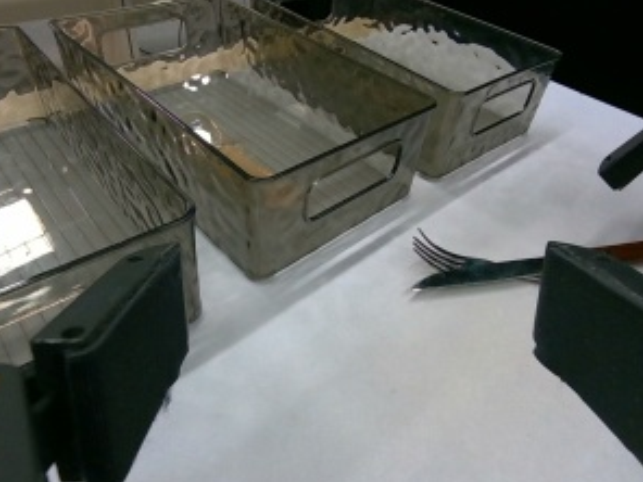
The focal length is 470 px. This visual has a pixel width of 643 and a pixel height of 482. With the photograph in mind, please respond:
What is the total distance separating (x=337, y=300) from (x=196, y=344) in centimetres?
8.3

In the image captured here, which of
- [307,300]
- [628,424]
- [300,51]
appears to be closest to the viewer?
[628,424]

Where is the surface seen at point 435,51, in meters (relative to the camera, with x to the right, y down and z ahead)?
(0.120, -0.200, 0.490)

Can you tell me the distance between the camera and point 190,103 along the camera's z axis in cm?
43.2

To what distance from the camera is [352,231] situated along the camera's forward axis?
321mm

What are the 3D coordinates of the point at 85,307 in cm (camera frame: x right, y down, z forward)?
(-3.7, 1.0, 7.4)

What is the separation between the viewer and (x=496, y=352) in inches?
10.20

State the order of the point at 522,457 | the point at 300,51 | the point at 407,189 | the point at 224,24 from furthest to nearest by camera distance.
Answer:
1. the point at 224,24
2. the point at 300,51
3. the point at 407,189
4. the point at 522,457

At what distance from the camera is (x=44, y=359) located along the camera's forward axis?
6.5 centimetres

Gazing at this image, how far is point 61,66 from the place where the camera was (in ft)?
1.229

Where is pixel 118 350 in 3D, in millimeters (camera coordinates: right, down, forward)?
(-31, 17, 71)

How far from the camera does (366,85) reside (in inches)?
13.60

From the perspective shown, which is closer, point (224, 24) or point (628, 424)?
point (628, 424)

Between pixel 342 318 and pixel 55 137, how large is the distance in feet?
0.897

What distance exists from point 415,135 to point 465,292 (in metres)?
0.105

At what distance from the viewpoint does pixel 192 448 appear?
0.680ft

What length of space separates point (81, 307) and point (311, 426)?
0.547ft

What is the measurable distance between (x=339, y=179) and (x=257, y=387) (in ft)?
0.598

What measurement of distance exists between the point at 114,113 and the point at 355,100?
0.581 ft

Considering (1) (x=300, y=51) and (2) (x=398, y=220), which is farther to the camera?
(1) (x=300, y=51)

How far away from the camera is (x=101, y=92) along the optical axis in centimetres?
33.5

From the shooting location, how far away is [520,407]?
23.5 centimetres

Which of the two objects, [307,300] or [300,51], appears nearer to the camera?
[307,300]
